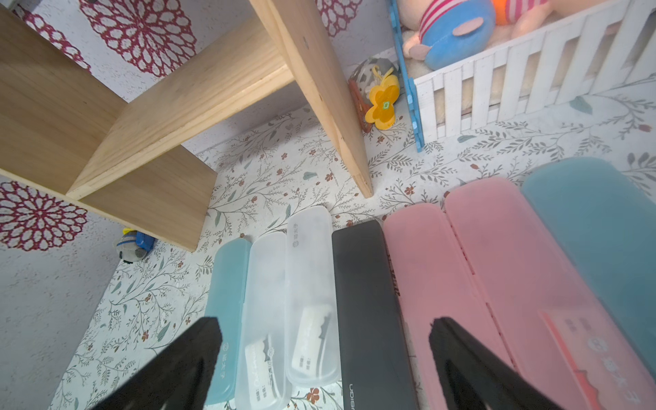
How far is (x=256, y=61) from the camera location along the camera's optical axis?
22.8cm

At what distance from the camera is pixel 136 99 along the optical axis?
411 mm

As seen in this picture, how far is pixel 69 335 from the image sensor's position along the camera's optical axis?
0.567 metres

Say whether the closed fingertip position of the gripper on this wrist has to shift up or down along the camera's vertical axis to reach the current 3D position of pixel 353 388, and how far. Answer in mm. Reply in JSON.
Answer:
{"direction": "down", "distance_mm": 124}

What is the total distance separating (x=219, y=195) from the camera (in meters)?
0.543

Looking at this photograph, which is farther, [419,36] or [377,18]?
[377,18]

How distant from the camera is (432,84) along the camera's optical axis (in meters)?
0.279

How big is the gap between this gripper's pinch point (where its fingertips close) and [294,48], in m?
0.187

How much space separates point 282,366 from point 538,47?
0.451 meters

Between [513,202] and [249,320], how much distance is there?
373mm

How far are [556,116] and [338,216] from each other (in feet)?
0.999

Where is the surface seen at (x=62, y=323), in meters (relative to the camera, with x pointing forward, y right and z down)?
(0.560, -0.641, 0.280)

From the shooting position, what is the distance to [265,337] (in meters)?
0.320

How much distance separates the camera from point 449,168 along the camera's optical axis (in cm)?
31.7

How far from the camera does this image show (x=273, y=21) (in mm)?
168

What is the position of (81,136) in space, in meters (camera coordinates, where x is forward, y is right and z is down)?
(0.355, -0.379, -0.093)

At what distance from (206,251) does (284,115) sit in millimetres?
350

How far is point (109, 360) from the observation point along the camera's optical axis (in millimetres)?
439

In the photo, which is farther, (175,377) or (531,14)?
(531,14)

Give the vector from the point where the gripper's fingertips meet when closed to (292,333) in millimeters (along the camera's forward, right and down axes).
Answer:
(211, -44, 115)

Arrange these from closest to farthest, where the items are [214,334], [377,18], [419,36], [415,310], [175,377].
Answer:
[175,377]
[214,334]
[415,310]
[419,36]
[377,18]

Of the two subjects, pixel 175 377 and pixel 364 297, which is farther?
pixel 364 297

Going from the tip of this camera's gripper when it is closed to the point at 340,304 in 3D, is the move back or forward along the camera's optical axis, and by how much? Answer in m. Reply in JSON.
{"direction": "forward", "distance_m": 0.180}

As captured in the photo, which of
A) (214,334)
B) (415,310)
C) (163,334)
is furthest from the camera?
(163,334)

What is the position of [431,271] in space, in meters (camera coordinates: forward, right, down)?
(0.260, 0.120, 0.075)

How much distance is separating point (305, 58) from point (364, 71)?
229mm

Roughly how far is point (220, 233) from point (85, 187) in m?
0.213
